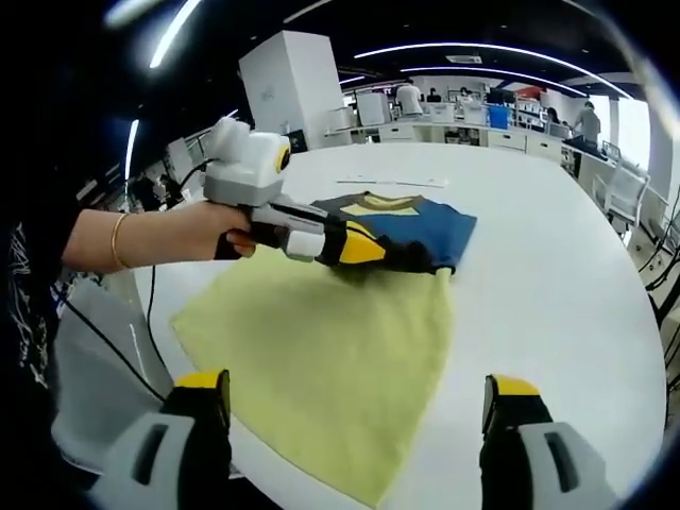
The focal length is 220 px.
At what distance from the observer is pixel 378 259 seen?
0.235 metres

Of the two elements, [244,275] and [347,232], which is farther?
[244,275]

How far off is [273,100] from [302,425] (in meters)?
3.469

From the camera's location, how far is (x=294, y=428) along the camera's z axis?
143 mm

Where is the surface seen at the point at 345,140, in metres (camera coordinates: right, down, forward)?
(-0.082, -1.810, 2.748)

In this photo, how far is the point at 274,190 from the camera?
0.647ft

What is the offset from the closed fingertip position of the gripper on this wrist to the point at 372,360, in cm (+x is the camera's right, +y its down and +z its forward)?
(0.7, 2.4, 5.6)

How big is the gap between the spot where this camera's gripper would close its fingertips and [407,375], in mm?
60

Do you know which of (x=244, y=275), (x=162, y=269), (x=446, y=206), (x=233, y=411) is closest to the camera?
(x=233, y=411)

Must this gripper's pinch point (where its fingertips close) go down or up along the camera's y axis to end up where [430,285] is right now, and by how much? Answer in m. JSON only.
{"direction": "up", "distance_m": 0.039}

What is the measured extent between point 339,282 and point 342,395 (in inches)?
5.53

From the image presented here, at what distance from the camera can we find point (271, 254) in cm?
35.6

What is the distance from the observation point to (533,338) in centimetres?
15.3

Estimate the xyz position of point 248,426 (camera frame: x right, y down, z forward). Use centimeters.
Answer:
(-9.1, 13.8, 14.6)

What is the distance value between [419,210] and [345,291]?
21.0 centimetres

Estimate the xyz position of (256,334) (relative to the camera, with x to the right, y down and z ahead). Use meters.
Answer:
(-0.108, 0.073, 0.230)

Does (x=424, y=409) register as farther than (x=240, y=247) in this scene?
No

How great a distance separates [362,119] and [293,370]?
2.698 meters

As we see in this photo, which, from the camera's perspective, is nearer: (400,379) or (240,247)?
(400,379)

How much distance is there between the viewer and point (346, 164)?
0.755 m

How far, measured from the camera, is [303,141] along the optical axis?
8.249ft

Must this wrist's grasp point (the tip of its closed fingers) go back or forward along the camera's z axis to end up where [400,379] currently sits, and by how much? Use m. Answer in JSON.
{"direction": "forward", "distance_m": 0.036}

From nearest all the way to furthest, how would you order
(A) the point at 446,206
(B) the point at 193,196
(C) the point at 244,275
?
(C) the point at 244,275, (A) the point at 446,206, (B) the point at 193,196

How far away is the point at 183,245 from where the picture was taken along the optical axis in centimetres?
16.3

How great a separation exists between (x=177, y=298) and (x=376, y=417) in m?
0.389

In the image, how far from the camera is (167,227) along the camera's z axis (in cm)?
14.8

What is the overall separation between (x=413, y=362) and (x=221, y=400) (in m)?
0.151
